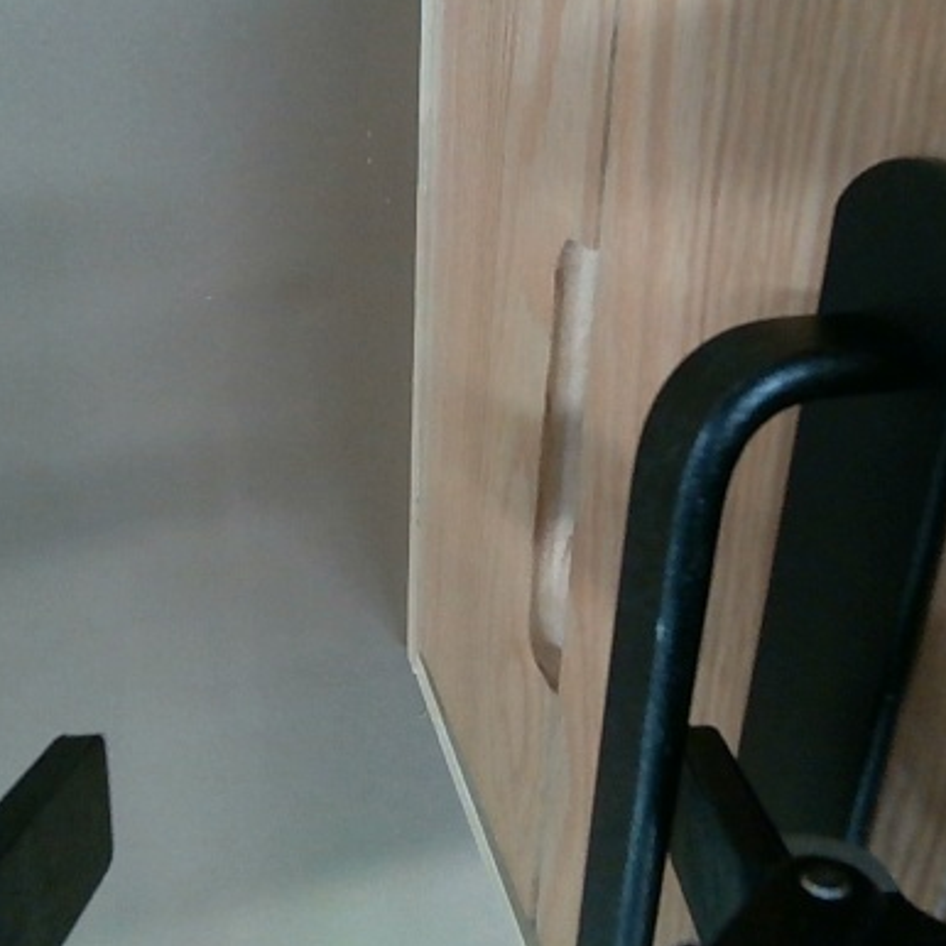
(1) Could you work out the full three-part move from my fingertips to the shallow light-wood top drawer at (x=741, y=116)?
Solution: 0.059 m right, 0.098 m up, 0.007 m forward
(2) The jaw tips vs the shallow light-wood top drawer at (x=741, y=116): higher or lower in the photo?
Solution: lower
